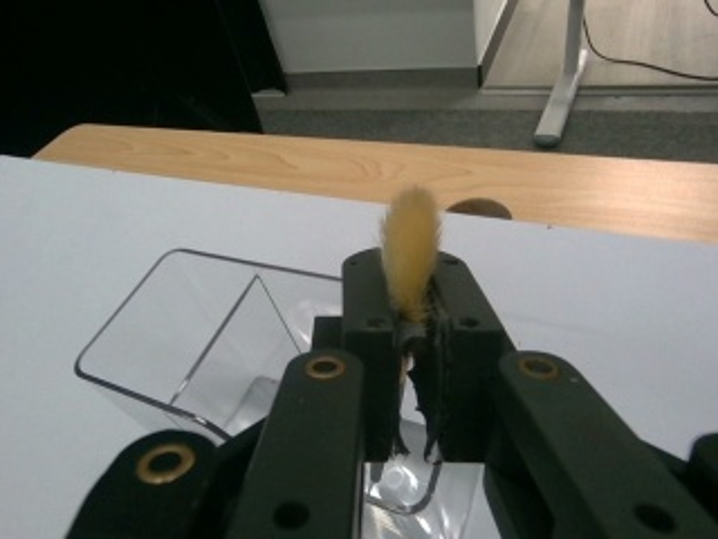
At what distance from the camera does point [185, 169] appear, in cm? 48.4 cm.
At what distance from the camera does point [117, 254] appear, in cm? 37.8 cm.
At what distance from the camera does point [624, 70] appear, in cm? 158.0 cm.
At what distance from the camera does point [250, 329] appear, in cm? 18.8 cm.
At what distance from the camera does point [32, 403] appear, in cm? 29.6 cm.
At what distance from the camera does point [663, 421] appear, in cm? 21.3 cm.
